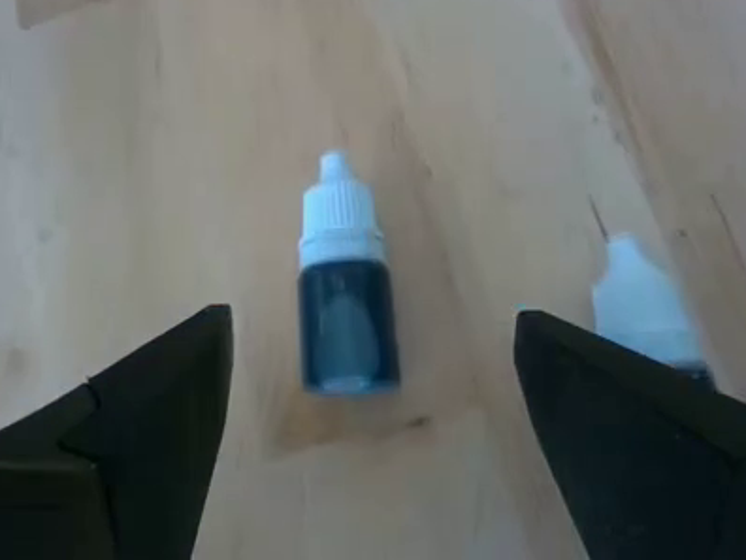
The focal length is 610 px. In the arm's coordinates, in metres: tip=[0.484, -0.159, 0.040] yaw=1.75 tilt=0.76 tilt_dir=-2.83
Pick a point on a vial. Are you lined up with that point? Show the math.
Vial: pixel (343, 296)
Going straight down, the gripper lands at: (376, 333)
Offset right in the image ~ -0.006 m
Offset up in the image ~ 0.007 m
Image right, in the arm's axes = (cos(yaw), sin(yaw)) = (cos(1.75), sin(1.75)) = (-0.178, 0.984)
Image up, in the arm's axes = (-sin(yaw), cos(yaw)) = (-0.984, -0.178)
Move = offset right * image right + offset up * image up = -0.006 * (-0.178, 0.984) + 0.007 * (-0.984, -0.178) = (-0.006, -0.007) m
Goal = tip + move = (0.484, -0.159) + (-0.006, -0.007) = (0.478, -0.166) m
Distance to move = sqrt((-0.006)**2 + (-0.007)**2) = 0.009 m
Lined up (within 0.02 m)? 0.009 < 0.02, so yes
